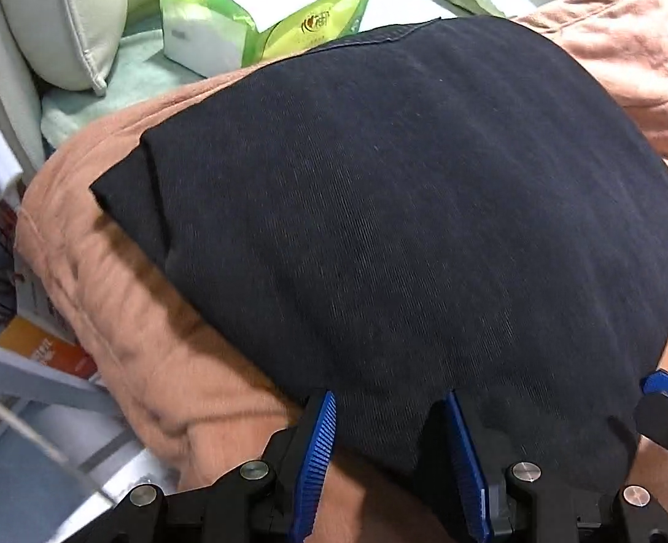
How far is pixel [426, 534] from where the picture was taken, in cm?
10.6 cm
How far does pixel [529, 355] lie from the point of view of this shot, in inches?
4.3 in
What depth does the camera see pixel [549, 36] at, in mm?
269 mm
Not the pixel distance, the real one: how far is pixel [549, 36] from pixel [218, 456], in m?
0.409 m
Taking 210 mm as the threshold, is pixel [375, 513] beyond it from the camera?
No
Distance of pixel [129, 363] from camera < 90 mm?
No
